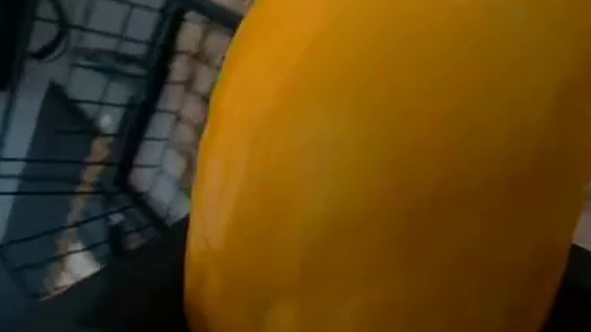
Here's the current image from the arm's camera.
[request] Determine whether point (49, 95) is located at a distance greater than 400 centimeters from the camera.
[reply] No
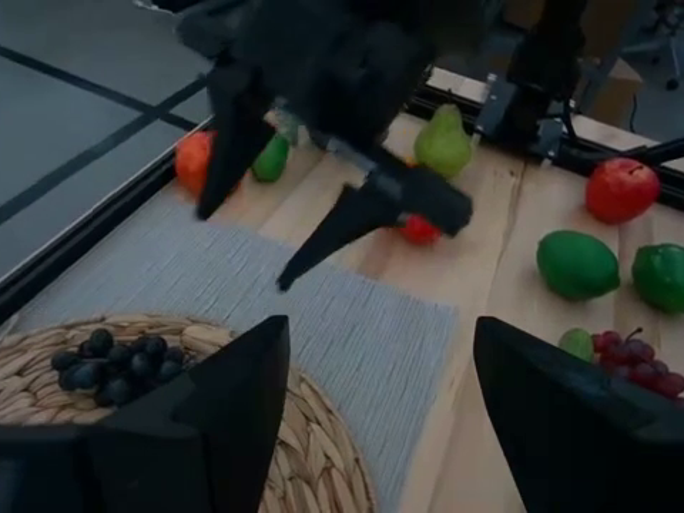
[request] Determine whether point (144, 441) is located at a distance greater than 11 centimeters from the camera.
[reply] No
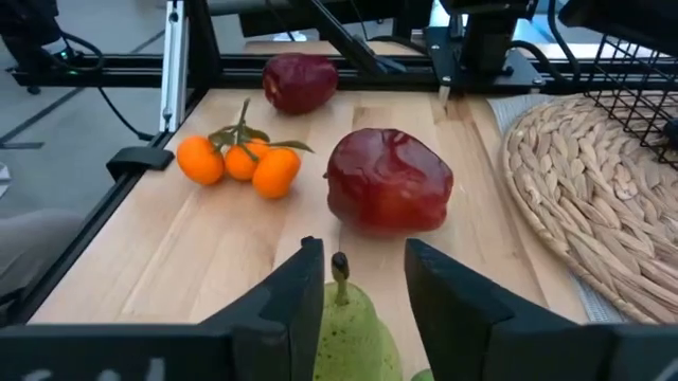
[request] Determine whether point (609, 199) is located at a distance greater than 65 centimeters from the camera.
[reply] No
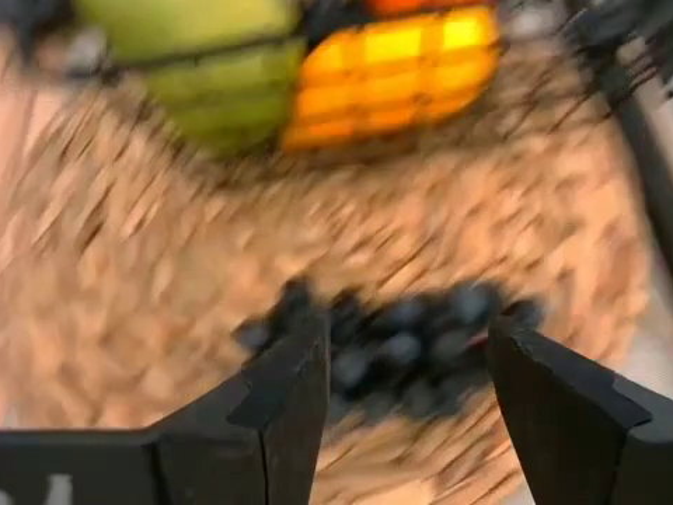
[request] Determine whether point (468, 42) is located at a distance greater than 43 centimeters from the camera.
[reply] No
